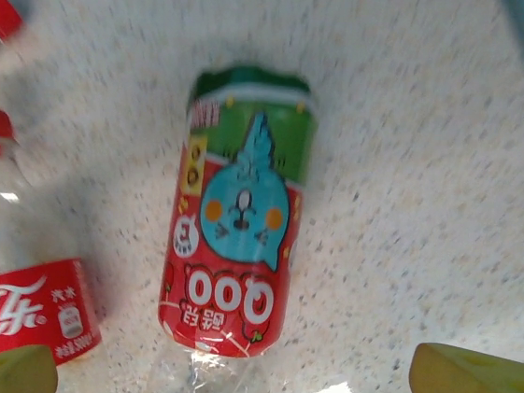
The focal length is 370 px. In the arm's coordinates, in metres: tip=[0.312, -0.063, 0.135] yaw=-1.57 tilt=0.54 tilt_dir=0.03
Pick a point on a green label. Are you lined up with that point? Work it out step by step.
Green label: at (292, 126)
Going straight down, the gripper lands at: (234, 322)
Error right in the picture ≈ 0.026 m
Error up in the picture ≈ 0.080 m
Picture right, in the arm's axes = (cos(yaw), sin(yaw)) = (cos(-1.57), sin(-1.57)) = (0.001, -1.000)
Picture up, in the arm's axes = (-sin(yaw), cos(yaw)) = (1.000, 0.001)
Move = error right · picture right + error up · picture up = 0.026 · (0.001, -1.000) + 0.080 · (1.000, 0.001) = (0.080, -0.026) m
New position = tip + move = (0.312, -0.063) + (0.080, -0.026) = (0.392, -0.089) m
Length of the move = √(0.080² + (-0.026)²) = 0.084 m
Lined up (within 0.02 m)? 0.084 ≥ 0.02, so no
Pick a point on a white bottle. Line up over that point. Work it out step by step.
White bottle: at (7, 273)
Going straight down, the gripper lands at: (234, 322)
Error right in the picture ≈ -0.095 m
Error up in the picture ≈ 0.021 m
Picture right, in the arm's axes = (cos(yaw), sin(yaw)) = (cos(-1.57), sin(-1.57)) = (0.001, -1.000)
Picture up, in the arm's axes = (-sin(yaw), cos(yaw)) = (1.000, 0.001)
Move = error right · picture right + error up · picture up = -0.095 · (0.001, -1.000) + 0.021 · (1.000, 0.001) = (0.021, 0.095) m
New position = tip + move = (0.312, -0.063) + (0.021, 0.095) = (0.333, 0.032) m
Length of the move = √(0.021² + 0.095²) = 0.097 m
Lined up to begin with (within 0.02 m)? 0.097 ≥ 0.02, so no
